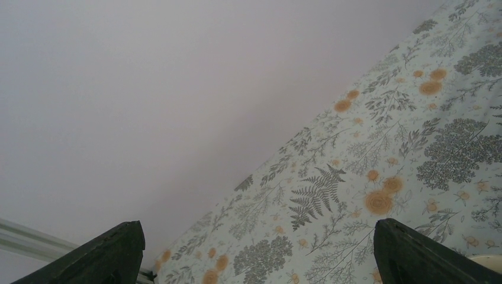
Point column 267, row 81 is 17.1 cm above the tabletop.
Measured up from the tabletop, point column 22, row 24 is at 48.6 cm.
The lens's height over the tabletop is 45.7 cm.
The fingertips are 37.5 cm off the tabletop.
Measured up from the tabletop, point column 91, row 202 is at 22.8 cm.
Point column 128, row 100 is 32.5 cm above the tabletop.
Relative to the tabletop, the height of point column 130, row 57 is 37.4 cm.
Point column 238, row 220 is 0.0 cm above the tabletop.
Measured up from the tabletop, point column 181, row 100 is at 26.3 cm.
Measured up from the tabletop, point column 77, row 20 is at 45.4 cm.
